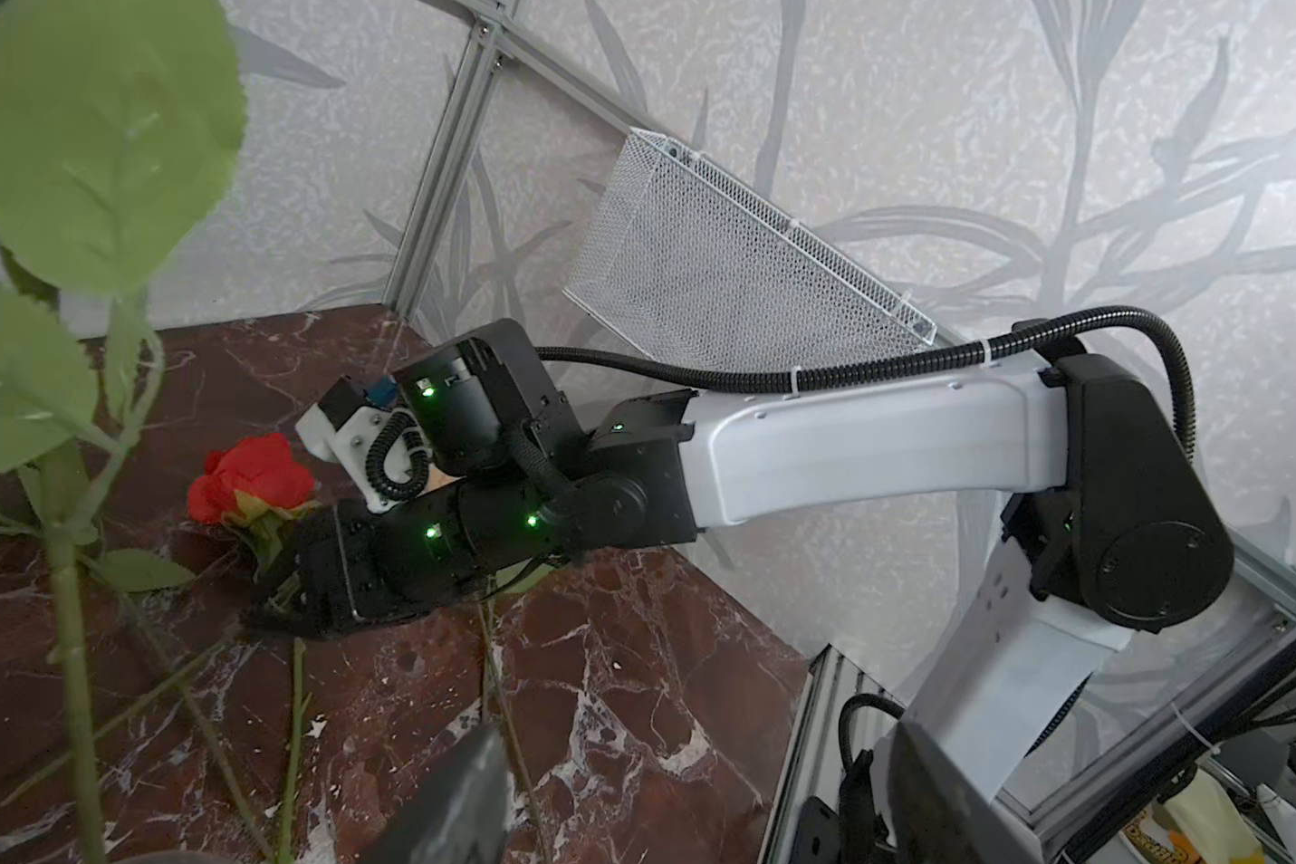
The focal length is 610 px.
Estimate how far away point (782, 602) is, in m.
0.771
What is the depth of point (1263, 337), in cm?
55.0
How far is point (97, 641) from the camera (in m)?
0.371
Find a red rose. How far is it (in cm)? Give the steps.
Position in the image: (255, 481)
Edge pixels: (235, 446), (258, 517)
Span in pixels = √((258 - 235)² + (517 - 446)²) = 75 px
True span ≈ 5.2 cm
Depth = focal length · true span / span in pixels = 610 · 5.2 / 75 = 42.3 cm
